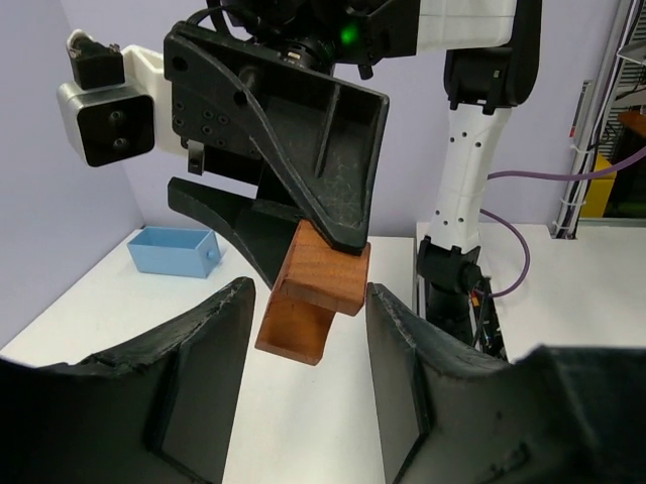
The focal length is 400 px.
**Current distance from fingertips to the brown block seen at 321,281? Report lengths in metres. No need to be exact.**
0.02 metres, roughly.

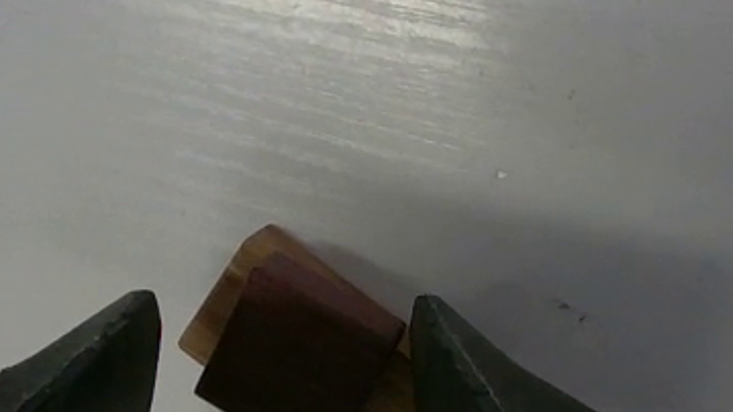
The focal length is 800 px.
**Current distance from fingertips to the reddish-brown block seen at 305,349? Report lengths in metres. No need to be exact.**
0.01 metres, roughly.

